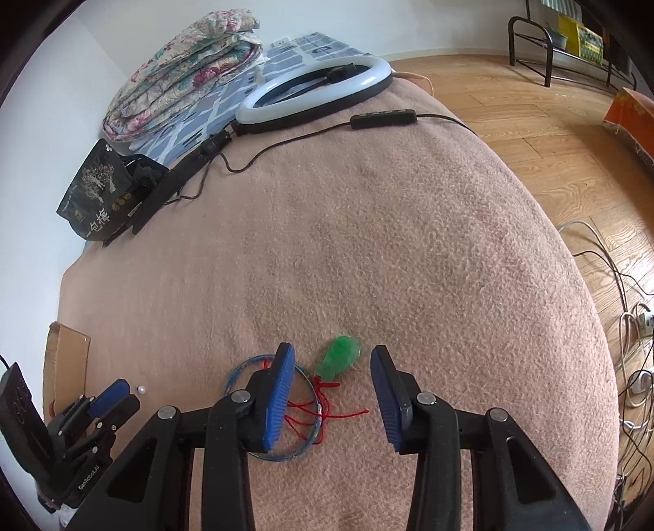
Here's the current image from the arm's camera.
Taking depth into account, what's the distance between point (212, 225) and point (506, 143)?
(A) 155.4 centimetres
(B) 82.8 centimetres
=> (B) 82.8 centimetres
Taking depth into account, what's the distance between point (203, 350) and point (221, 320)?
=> 2.9 centimetres
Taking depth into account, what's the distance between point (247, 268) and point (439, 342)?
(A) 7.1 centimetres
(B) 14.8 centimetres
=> (B) 14.8 centimetres
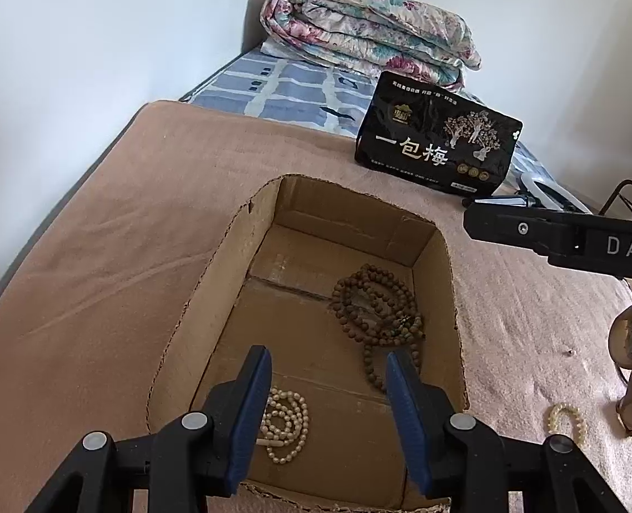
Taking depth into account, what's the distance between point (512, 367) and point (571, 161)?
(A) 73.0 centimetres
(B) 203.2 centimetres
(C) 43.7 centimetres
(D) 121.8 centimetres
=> (B) 203.2 centimetres
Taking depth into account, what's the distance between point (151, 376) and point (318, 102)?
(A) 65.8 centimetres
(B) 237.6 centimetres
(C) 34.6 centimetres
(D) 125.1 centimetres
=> (A) 65.8 centimetres
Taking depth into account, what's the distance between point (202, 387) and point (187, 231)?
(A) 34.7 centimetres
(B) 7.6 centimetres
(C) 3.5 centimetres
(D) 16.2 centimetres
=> (D) 16.2 centimetres
